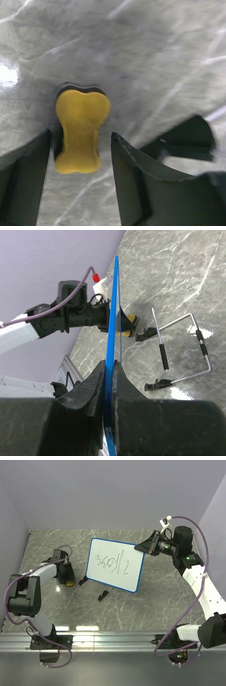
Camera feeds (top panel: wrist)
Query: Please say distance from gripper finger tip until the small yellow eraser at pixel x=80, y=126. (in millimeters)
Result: 21
